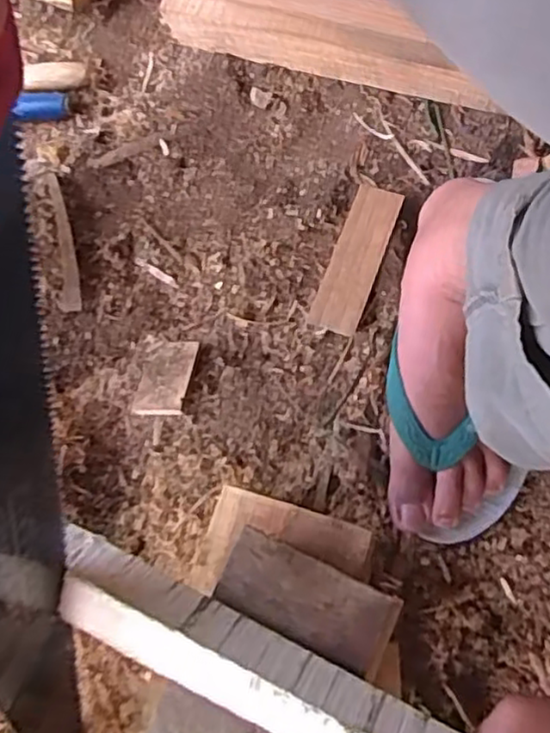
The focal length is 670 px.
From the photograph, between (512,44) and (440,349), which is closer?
(512,44)

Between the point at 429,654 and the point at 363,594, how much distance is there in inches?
5.24

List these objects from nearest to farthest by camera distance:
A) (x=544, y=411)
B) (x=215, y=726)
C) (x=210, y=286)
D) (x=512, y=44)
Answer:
(x=512, y=44), (x=544, y=411), (x=215, y=726), (x=210, y=286)

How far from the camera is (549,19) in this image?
0.201 meters

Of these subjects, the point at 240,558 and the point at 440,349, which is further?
the point at 440,349

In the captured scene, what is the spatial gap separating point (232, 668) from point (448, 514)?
0.606ft

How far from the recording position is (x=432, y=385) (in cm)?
44.7

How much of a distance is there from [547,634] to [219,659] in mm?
227

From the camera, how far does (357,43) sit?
513mm

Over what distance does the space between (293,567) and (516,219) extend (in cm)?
20.3

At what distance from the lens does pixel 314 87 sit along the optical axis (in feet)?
1.910

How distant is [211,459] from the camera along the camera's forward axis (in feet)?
1.647

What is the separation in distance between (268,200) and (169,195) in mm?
90

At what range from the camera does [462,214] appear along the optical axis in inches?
15.98

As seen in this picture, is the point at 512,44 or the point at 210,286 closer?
the point at 512,44

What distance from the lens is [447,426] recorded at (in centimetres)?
45.2

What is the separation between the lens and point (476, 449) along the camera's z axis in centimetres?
46.0

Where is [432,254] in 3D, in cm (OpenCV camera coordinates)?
(10.3, -7.4, 43.1)

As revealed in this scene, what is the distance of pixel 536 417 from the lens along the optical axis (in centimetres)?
31.8

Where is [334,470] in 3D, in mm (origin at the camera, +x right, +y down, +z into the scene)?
(43, 67, 495)

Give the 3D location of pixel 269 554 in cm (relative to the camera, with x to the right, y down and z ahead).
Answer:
(0.0, 8.9, 37.1)

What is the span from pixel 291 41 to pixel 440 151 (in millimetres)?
160

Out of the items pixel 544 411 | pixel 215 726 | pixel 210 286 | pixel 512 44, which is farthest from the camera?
pixel 210 286
